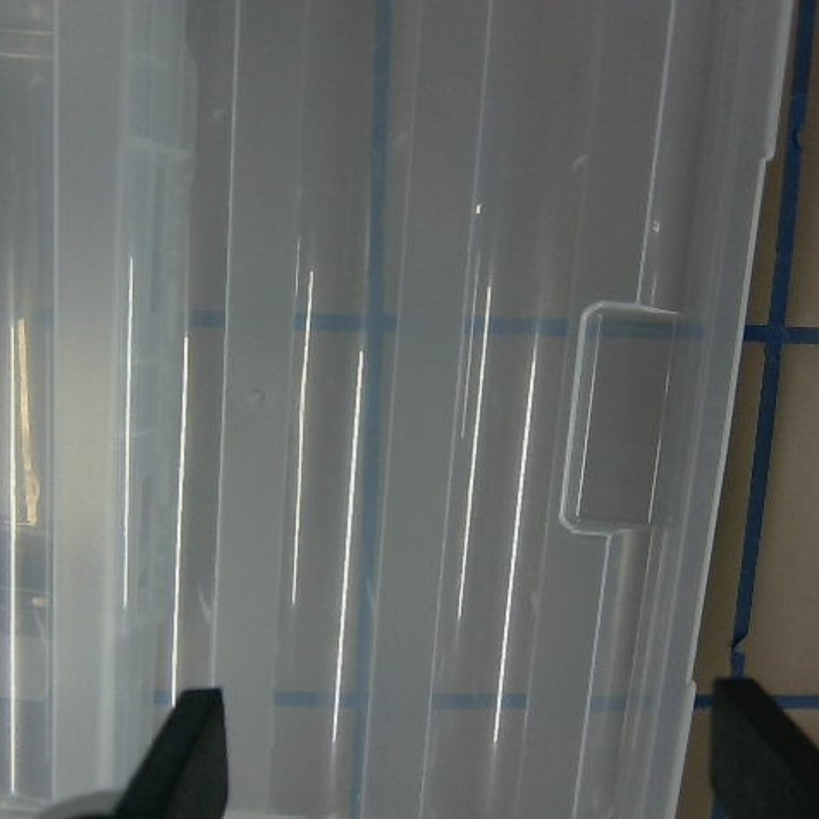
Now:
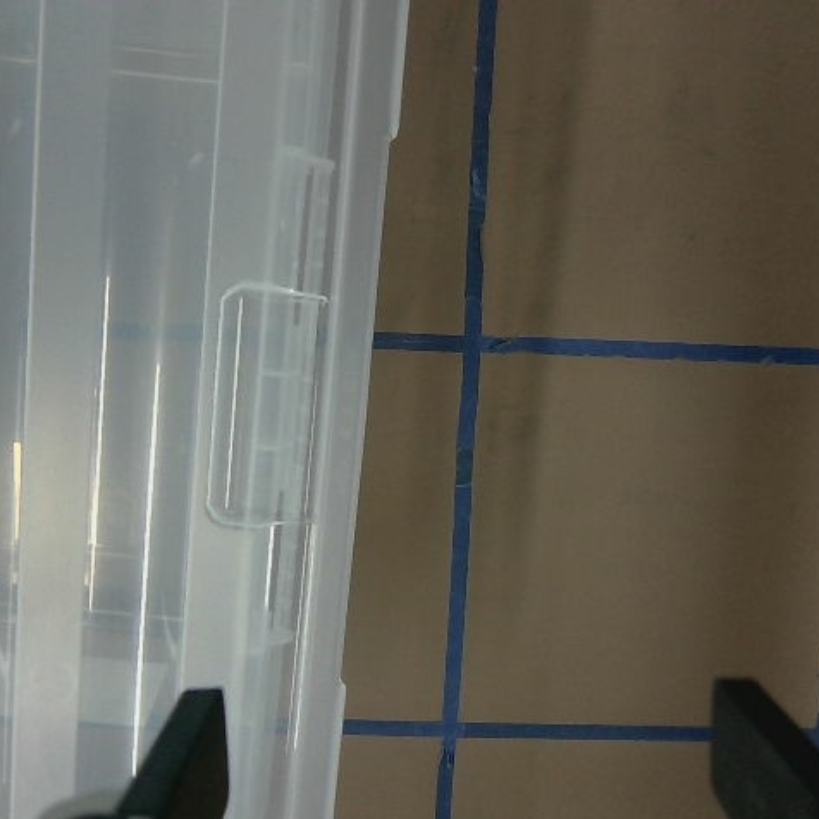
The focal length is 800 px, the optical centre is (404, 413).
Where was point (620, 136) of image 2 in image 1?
[521, 113]
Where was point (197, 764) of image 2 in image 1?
on the gripper
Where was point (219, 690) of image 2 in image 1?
on the gripper
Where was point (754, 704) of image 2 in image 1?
on the gripper
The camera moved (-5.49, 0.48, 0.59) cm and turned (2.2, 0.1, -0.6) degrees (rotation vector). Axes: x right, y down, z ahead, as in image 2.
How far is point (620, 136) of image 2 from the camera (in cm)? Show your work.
Same point in image 1: (521, 113)
Lens distortion: small
Corrected for the turn = (521, 113) rotated by (-2.2, -0.1, 0.6) degrees = (521, 149)
Disparity in x = 521 − 620 = -99 px
Pixels from centre = 521 − 404 = 117 px
Depth = (focal length × move right − pixels from centre × move ahead) ÷ disparity = (800 × (-5.49) − 117 × 0.59) ÷ (-99) = (-4392 − 69.03) ÷ (-99) = -4461.03 ÷ (-99) = 45.1 cm
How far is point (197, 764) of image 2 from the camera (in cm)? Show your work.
Same point in image 1: it moves with the camera, so can't triangulate
Estimated depth ≈ 12.6 cm
